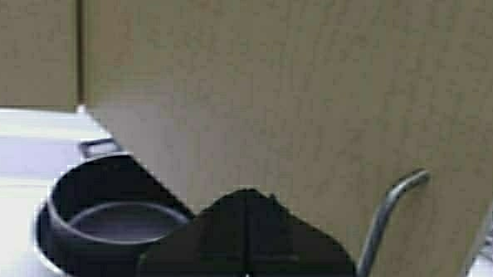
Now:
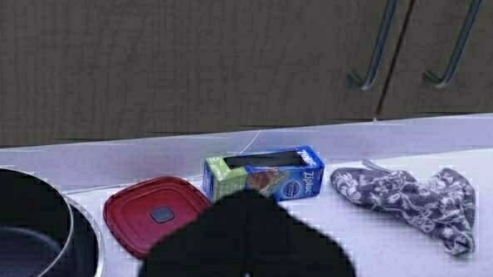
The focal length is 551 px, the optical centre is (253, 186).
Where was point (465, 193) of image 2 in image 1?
out of view
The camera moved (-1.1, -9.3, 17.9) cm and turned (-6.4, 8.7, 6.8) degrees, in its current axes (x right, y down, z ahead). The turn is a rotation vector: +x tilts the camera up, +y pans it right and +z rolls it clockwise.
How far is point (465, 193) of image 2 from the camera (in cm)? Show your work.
In image 1: out of view, so can't triangulate
Depth by eye ≈ 90.9 cm
